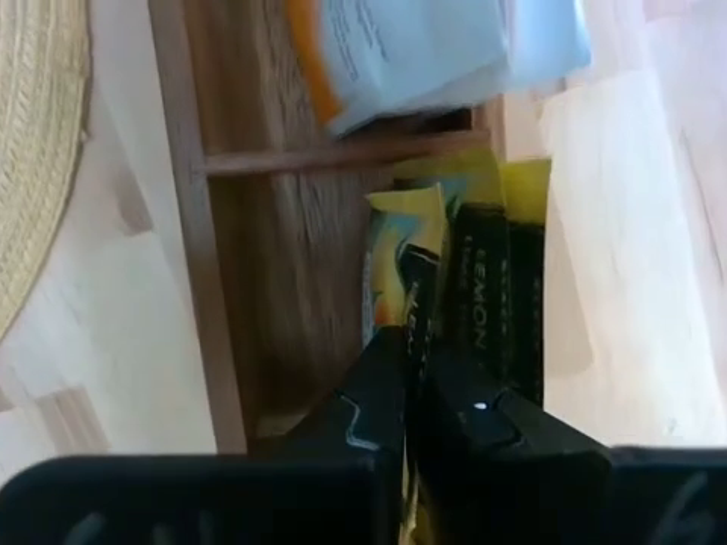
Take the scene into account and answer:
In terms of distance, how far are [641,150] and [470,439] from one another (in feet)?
0.477

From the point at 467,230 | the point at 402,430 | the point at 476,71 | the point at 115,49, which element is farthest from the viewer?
the point at 115,49

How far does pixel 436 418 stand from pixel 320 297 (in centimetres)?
9.5

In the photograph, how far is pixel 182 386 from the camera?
0.173 m

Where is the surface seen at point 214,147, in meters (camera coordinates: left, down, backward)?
(0.048, -0.040, -0.160)

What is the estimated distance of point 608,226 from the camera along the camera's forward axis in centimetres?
17.0

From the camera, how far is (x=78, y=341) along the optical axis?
0.169 m

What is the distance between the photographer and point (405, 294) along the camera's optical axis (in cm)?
10.8

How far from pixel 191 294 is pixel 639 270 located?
0.514 ft

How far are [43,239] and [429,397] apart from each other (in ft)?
0.471

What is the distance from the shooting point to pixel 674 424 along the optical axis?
0.184 meters

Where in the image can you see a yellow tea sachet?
[397, 288]

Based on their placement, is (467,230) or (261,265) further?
(261,265)

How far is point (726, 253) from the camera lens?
0.569 ft

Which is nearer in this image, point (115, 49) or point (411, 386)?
point (411, 386)

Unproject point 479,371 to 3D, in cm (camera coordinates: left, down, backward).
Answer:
(-1.9, 1.7, -8.3)

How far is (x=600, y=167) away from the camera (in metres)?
0.167

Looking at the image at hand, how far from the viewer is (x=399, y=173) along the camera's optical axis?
15.3 centimetres
